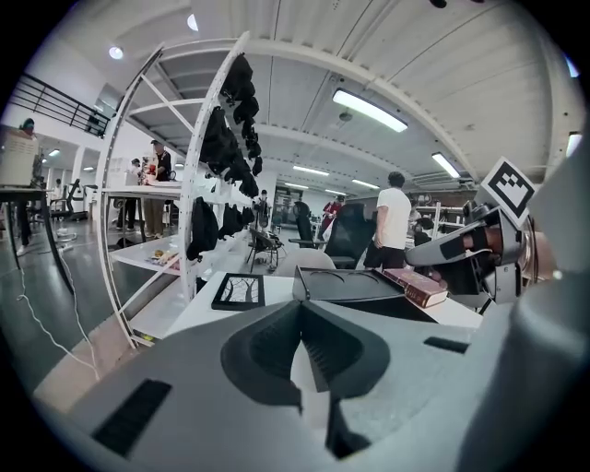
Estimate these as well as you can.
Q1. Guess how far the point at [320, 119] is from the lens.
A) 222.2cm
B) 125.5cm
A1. A) 222.2cm

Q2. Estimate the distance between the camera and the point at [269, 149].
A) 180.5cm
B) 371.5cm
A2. B) 371.5cm

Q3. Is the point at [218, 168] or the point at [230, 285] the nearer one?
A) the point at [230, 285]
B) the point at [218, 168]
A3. A) the point at [230, 285]

